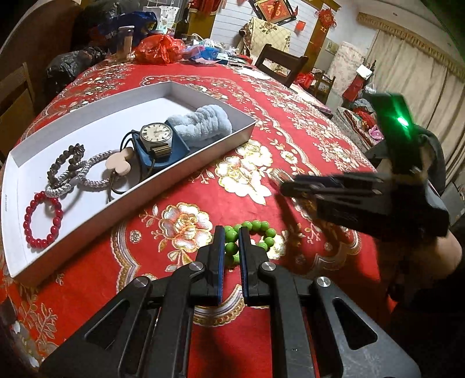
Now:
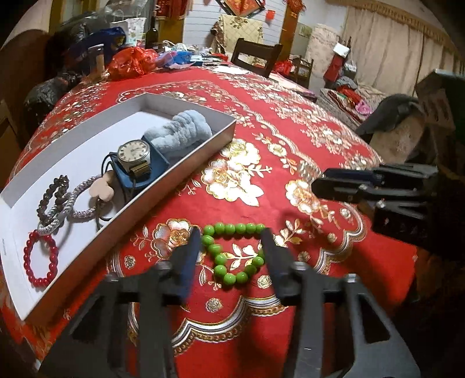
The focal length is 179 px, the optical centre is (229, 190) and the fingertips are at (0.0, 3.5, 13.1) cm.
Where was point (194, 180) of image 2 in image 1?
[208, 171]
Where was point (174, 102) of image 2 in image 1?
[198, 94]
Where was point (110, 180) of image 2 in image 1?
[128, 156]
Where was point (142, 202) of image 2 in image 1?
[157, 183]
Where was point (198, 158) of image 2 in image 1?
[215, 151]
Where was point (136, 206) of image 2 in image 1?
[150, 185]
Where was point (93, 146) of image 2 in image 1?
[112, 122]
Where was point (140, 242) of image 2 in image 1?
[148, 219]
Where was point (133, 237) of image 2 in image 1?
[142, 213]
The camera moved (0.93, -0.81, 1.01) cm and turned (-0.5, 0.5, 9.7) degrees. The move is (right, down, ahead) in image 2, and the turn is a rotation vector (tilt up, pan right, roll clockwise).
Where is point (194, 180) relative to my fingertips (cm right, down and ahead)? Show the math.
Match in image 1: (208, 171)
Lens distortion: small
Corrected for the turn = (208, 171) rotated by (0.5, -0.5, -9.7) degrees = (203, 173)
Disparity in x = 203 − 194 = 9 px, too small to triangulate
Depth ≈ 19.4 cm
Right of the camera = (x − centre x) × depth ÷ focal length = (194 − 229) × 19.4 ÷ 179 = -3.8 cm
Down from the camera = (y − centre y) × depth ÷ focal length = (180 − 190) × 19.4 ÷ 179 = -1.1 cm
Offset = (right, down, depth) − fingertips = (-3.8, -1.1, 19.4) − (0.0, 3.5, 13.1) = (-3.8, -4.6, 6.3) cm
Between the fingers? no
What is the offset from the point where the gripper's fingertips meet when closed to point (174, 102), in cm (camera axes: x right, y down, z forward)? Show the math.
Match in image 1: (198, 94)
Lens distortion: too large to triangulate
Depth ≈ 27.2 cm
Right of the camera ≈ -9.5 cm
Down from the camera ≈ -15.1 cm
Offset = (right, down, depth) − fingertips = (-9.5, -15.1, 27.2) − (0.0, 3.5, 13.1) = (-9.5, -18.6, 14.1) cm
Between the fingers? no
